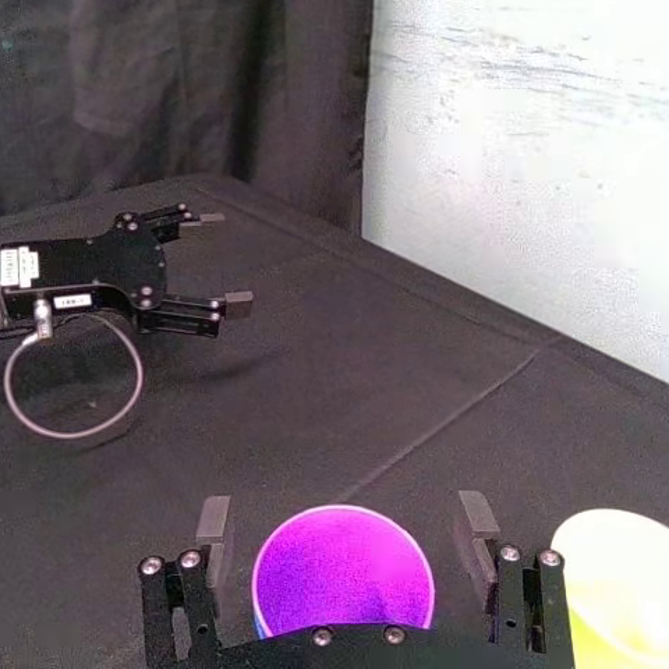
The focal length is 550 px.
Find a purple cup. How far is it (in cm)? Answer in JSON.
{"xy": [344, 572], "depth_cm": 23.4}
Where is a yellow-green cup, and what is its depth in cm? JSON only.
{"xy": [646, 593], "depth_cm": 23.3}
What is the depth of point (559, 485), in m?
0.345
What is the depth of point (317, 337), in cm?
47.7
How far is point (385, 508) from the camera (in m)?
0.330
